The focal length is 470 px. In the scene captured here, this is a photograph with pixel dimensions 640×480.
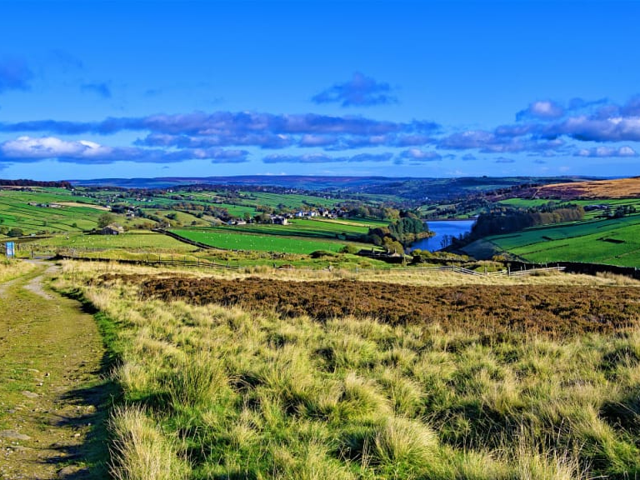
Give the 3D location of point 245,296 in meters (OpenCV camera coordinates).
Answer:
(-3.00, 2.27, 18.99)

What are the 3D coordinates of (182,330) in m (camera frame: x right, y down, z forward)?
(-3.62, 2.40, 12.46)

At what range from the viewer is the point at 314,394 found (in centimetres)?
668

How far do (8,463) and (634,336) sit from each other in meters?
11.3

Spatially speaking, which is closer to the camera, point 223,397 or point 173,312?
point 223,397

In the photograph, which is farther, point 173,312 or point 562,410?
point 173,312

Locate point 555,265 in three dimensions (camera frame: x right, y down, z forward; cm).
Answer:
(2847, 310, 5742)

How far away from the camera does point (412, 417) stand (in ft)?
21.2

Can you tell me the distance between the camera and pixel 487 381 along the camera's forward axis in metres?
7.34

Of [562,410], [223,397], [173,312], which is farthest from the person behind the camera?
[173,312]

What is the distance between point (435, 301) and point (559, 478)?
15612mm

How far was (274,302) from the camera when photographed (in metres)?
17.1

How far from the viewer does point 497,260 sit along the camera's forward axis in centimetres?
7335

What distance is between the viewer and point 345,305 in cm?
1657

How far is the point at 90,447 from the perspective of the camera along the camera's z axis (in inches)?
225

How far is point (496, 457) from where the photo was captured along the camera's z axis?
5092mm

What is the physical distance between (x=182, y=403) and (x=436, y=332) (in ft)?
23.6

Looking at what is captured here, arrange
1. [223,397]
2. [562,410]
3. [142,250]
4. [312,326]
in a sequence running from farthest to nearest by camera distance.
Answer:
[142,250] > [312,326] > [223,397] > [562,410]

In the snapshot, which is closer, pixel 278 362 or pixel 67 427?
pixel 67 427

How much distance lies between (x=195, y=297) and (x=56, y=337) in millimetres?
7252

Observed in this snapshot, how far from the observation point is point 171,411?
254 inches

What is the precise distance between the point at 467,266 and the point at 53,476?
58598mm

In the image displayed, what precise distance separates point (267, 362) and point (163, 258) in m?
53.0
